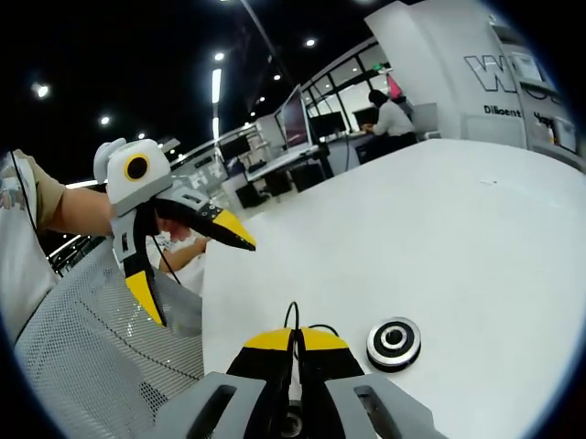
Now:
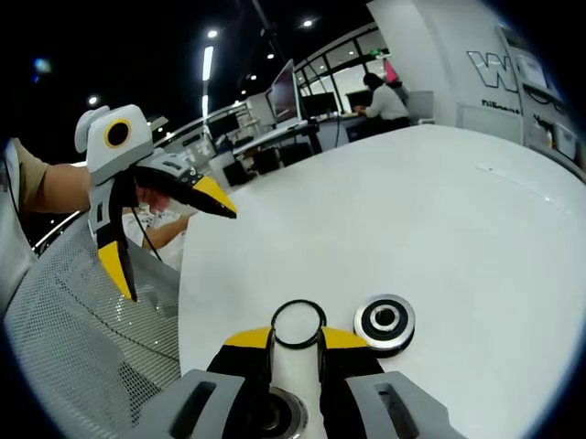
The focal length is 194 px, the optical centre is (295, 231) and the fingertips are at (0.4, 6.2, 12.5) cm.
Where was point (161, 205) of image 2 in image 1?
[182, 234]
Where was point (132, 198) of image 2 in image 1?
[153, 227]
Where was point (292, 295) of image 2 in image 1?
[309, 320]
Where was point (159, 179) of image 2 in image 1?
[180, 212]
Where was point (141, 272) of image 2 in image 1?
[166, 297]
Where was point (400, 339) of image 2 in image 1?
[407, 355]
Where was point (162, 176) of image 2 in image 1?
[183, 210]
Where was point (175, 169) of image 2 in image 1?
[194, 203]
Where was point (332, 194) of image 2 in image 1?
[345, 221]
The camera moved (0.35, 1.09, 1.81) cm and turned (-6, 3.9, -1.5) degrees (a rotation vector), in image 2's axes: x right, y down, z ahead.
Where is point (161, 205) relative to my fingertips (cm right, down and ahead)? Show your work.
Match in image 1: (182, 234)
Lens distortion: too large to triangulate
Depth by eye ≈ 19.0 cm
Right of the camera ≈ -15.9 cm
Down from the camera ≈ -3.1 cm
From the fingertips = (right, down, depth) - fingertips = (-15.9, -3.1, 19.0) - (0.4, 6.2, 12.5) = (-16.3, -9.3, 6.5) cm
If I closed now, would that point be between the fingertips? no
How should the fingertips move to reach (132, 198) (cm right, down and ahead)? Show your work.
Match in image 1: (153, 227)
Lens distortion: too large to triangulate
Depth by eye ≈ 17.3 cm
Right of the camera ≈ -20.0 cm
Down from the camera ≈ -4.0 cm
From the fingertips = (right, down, depth) - fingertips = (-20.0, -4.0, 17.3) - (0.4, 6.2, 12.5) = (-20.4, -10.2, 4.8) cm
If I closed now, would that point be between the fingertips? no
